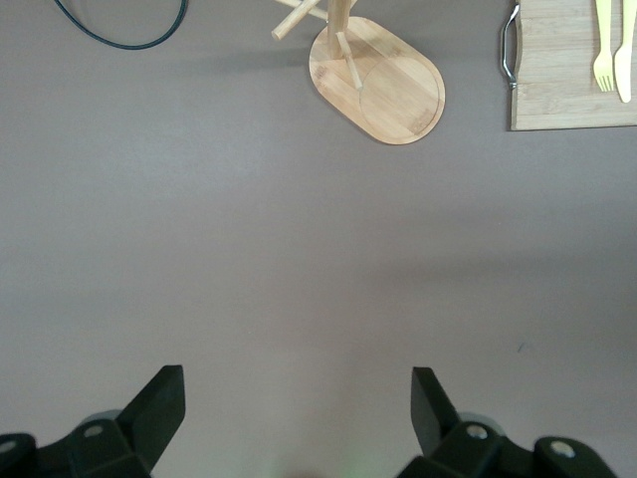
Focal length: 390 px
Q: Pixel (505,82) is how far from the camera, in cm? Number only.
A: 58.2
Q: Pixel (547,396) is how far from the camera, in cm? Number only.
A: 66.7
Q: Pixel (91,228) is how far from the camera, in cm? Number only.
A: 62.8
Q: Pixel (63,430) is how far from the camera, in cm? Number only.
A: 69.1
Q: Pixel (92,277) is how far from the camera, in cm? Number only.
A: 64.2
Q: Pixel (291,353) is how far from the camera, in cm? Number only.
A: 66.0
